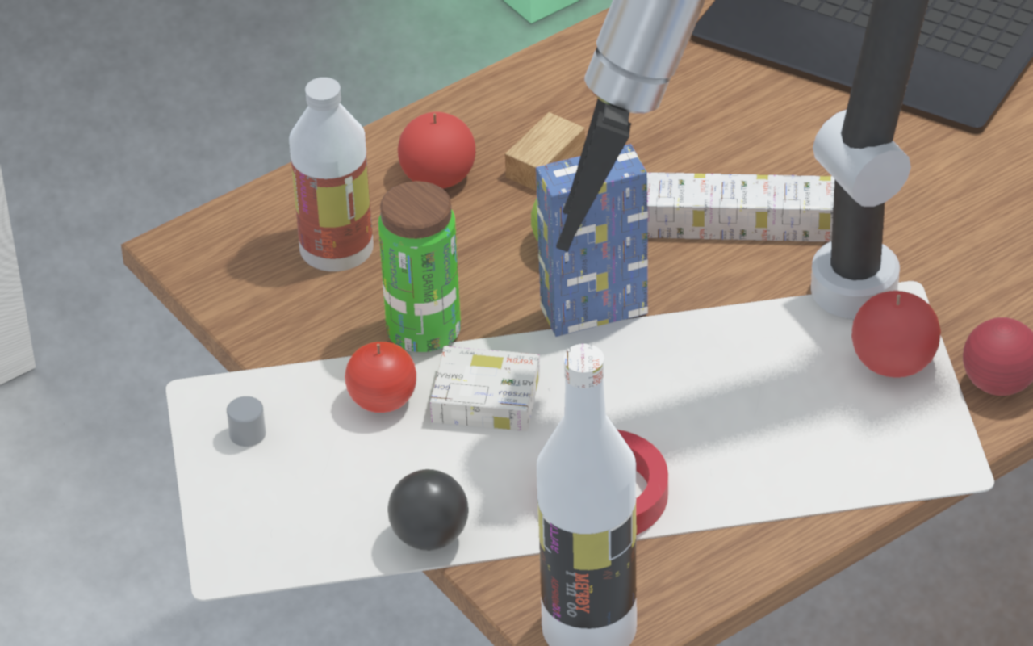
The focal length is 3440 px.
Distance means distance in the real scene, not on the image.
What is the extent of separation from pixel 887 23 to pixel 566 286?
368 mm

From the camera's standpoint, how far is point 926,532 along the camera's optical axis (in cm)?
374.6

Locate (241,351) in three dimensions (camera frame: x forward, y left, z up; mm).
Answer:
(3004, 240, -25)

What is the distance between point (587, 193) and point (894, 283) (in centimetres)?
38.9

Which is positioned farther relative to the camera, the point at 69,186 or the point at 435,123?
the point at 69,186

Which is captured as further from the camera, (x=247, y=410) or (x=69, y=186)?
(x=69, y=186)

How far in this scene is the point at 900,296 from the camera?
292.8 cm

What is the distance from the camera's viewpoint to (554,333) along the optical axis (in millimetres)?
3004

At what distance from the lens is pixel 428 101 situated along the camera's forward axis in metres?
3.24

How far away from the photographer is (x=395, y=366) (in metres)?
2.91

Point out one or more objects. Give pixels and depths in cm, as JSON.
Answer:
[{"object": "bottle", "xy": [587, 517], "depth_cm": 262.0}, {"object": "block", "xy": [543, 148], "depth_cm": 314.3}]

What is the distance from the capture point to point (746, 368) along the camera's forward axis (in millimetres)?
2968

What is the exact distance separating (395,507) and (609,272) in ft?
1.05

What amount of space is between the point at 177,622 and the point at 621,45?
1.22 metres

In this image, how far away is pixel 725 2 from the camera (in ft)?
10.89

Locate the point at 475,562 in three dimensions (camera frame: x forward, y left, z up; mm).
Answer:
(2816, 33, -196)

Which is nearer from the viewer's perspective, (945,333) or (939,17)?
(945,333)

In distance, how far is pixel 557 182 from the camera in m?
2.90
